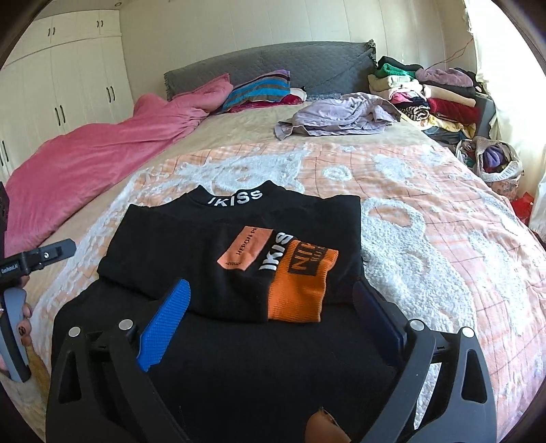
Compute the norm of the vector from the surface at (232, 350) to the surface at (412, 93).
1) 3.612 m
2) 0.397 m
3) 0.828 m
4) 1.730 m
4

please estimate depth for the surface at (232, 350)
1) 0.223 m
2) 0.142 m
3) 0.351 m
2

delta depth the surface at (197, 233) vs the surface at (311, 245)?
1) 0.076 m
2) 0.023 m
3) 0.051 m
4) 0.034 m
3

Does the surface at (355, 348) appear deeper in the image than the surface at (296, 150)?
1) No
2) Yes
1

